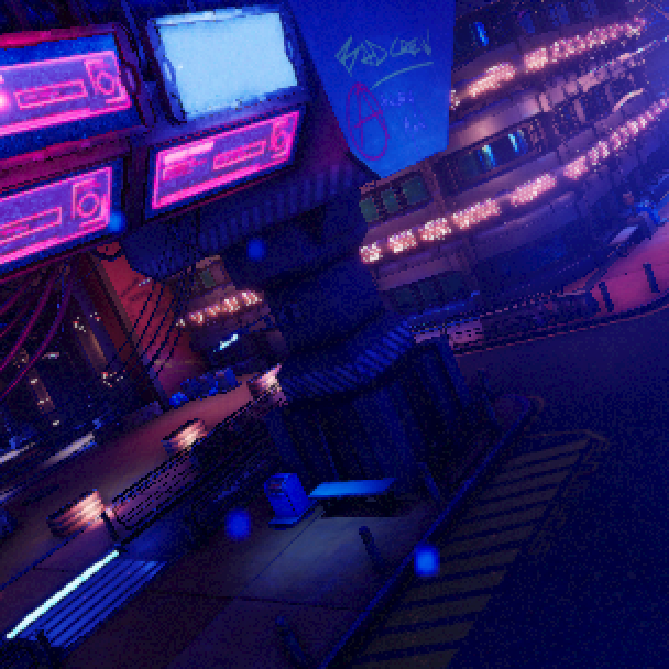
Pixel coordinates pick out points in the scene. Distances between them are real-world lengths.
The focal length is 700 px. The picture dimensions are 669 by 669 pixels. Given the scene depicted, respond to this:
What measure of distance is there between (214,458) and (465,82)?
705 inches

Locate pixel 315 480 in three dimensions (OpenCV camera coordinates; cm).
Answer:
(-62, 418, 1982)

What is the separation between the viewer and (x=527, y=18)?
34.1m

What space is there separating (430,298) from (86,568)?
20.2m

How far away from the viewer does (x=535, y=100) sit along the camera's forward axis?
30843mm

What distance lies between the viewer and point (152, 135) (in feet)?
36.5

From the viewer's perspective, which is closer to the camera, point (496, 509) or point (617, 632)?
point (617, 632)

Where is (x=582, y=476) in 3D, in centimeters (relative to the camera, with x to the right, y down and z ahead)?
(524, 312, 1589)

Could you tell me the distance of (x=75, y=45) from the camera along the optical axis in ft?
32.0

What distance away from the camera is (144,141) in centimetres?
1091

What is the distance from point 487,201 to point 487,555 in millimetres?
19060

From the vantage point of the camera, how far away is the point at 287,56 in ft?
44.5

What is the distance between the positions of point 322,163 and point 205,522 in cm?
1245

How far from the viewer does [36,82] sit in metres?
9.23

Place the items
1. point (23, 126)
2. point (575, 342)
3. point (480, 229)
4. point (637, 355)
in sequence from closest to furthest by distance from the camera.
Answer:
point (23, 126)
point (637, 355)
point (575, 342)
point (480, 229)

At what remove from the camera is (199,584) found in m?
17.5

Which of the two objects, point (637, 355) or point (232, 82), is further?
point (637, 355)

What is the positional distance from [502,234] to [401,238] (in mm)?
4338

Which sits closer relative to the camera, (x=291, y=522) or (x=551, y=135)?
(x=291, y=522)

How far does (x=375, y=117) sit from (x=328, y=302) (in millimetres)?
4732

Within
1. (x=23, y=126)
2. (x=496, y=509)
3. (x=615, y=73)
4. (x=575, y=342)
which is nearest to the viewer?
(x=23, y=126)

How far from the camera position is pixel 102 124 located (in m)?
10.1

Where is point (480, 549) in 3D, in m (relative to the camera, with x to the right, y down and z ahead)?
(2.89, 4.39, 14.59)
